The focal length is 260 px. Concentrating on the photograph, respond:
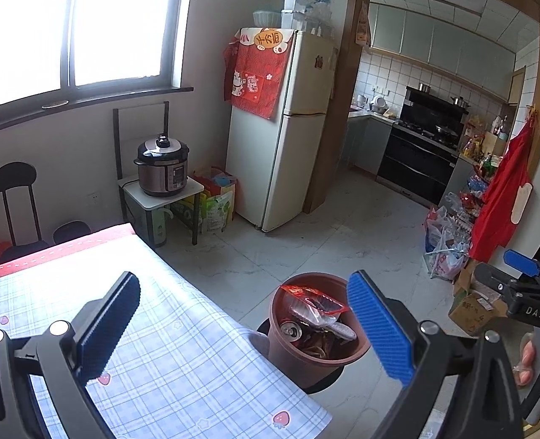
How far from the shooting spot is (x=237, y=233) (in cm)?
183.9

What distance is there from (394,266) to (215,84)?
1.883m

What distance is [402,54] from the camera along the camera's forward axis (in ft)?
7.999

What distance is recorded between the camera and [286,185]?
5.775ft

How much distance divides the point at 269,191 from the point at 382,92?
2.632 metres

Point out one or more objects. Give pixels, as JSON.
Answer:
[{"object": "table", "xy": [33, 311]}]

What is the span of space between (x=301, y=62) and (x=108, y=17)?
1133 mm

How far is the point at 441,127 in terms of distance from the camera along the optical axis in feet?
8.348

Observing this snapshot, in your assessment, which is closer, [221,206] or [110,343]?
[110,343]

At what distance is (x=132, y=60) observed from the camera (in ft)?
3.865

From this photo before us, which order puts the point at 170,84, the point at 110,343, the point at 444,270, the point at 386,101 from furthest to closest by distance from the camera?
the point at 386,101, the point at 444,270, the point at 170,84, the point at 110,343

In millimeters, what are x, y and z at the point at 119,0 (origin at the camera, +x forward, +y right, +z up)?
(864, -805, 1213)

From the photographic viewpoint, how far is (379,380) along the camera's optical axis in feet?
3.476

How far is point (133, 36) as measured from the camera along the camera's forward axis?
108.6 cm

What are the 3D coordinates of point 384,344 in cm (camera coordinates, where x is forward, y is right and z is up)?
(8.1, 4.3, -4.6)

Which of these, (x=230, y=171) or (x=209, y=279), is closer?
(x=209, y=279)

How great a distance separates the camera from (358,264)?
180.1 cm

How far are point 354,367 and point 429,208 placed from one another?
2.424 metres
